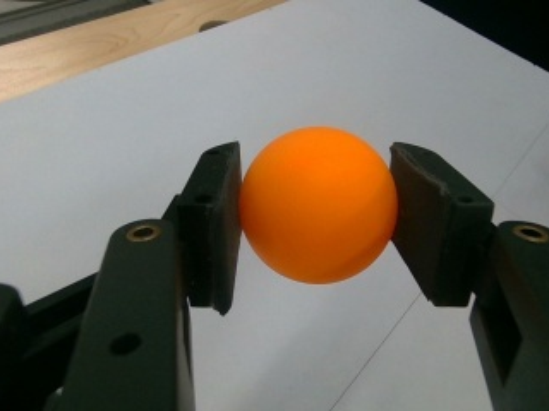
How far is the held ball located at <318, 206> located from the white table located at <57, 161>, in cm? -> 22.5 cm
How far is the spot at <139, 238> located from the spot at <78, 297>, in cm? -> 1.7 cm
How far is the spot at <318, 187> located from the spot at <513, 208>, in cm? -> 25.9 cm
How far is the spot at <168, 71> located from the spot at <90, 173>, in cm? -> 12.6 cm
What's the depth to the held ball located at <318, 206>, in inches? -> 3.7 in
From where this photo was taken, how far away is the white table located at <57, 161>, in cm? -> 25.3 cm
